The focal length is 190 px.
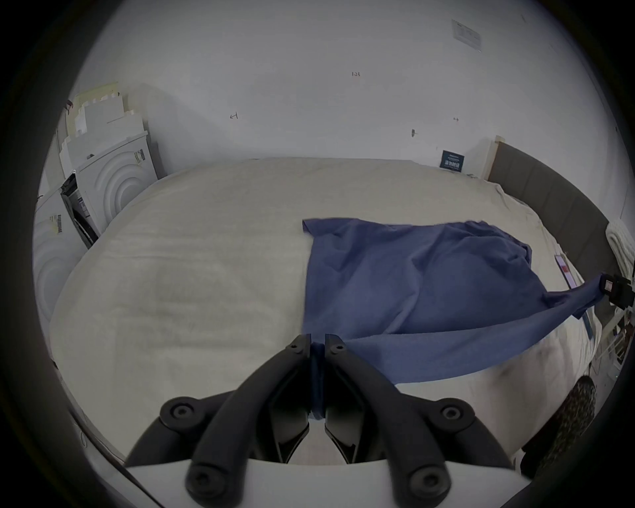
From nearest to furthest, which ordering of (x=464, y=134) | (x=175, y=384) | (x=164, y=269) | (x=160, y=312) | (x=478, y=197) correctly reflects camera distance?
(x=175, y=384)
(x=160, y=312)
(x=164, y=269)
(x=478, y=197)
(x=464, y=134)

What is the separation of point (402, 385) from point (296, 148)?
106.4 cm

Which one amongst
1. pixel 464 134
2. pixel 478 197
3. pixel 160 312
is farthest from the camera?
pixel 464 134

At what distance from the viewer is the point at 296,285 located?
28.6 cm

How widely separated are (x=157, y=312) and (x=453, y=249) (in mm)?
552

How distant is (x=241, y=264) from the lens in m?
0.316

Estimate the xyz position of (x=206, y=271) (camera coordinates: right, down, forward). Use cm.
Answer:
(-20.2, 3.1, 30.1)

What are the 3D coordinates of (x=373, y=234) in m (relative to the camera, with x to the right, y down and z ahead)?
(0.102, -0.038, 0.335)

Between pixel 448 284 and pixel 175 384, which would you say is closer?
pixel 175 384

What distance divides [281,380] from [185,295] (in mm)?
291

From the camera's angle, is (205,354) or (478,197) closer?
(205,354)

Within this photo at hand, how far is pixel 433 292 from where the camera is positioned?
0.820 ft

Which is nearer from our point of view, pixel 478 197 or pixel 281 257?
pixel 281 257

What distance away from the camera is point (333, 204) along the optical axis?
46.6cm

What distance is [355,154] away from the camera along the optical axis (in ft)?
3.032

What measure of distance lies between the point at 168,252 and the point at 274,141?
0.826 m

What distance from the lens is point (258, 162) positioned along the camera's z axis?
81.3 centimetres

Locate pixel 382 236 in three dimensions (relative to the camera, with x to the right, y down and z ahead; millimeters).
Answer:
(119, -34, 334)

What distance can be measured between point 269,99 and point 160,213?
0.754m

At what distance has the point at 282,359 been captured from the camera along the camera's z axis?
79 mm

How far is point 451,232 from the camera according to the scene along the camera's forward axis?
33.6 centimetres

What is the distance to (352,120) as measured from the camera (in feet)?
2.620

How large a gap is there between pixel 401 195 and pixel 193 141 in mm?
1182
